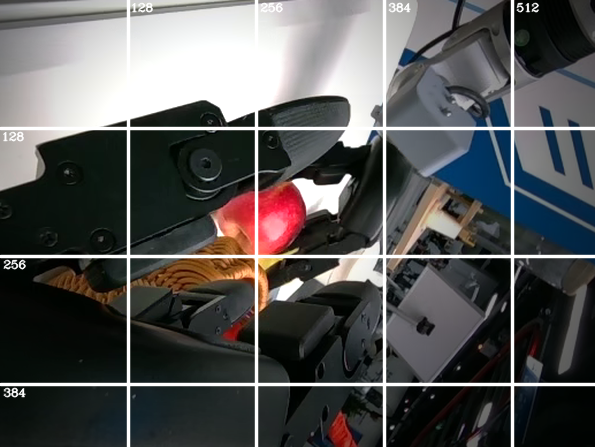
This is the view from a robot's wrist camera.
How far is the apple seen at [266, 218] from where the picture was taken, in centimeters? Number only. 36.7
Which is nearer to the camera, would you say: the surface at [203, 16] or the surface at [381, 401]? surface at [203, 16]
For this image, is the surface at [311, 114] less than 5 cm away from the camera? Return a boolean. False
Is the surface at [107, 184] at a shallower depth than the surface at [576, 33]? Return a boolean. True
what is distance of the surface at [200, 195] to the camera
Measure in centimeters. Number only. 8.2
